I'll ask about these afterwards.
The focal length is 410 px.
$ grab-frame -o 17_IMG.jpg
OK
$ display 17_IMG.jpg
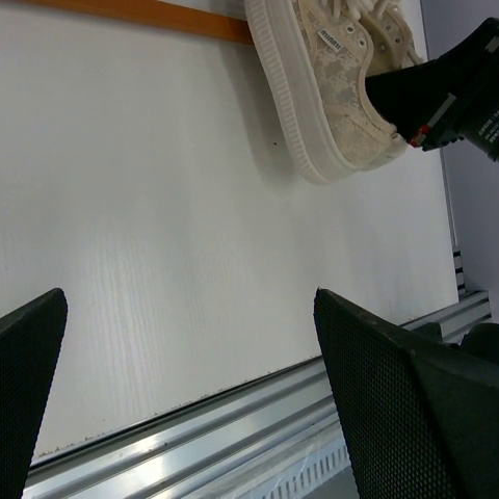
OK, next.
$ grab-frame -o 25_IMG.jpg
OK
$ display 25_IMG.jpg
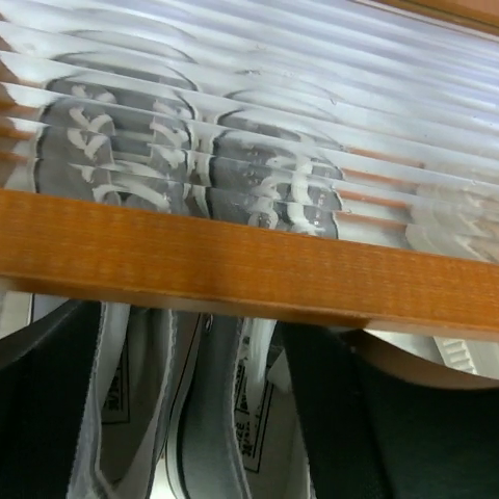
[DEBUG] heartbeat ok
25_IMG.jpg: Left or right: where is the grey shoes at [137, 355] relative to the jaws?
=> left
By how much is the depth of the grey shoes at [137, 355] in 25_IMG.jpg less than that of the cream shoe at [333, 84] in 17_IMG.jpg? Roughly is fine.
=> 7in
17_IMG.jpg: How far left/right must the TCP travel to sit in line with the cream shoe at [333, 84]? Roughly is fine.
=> right by 5in
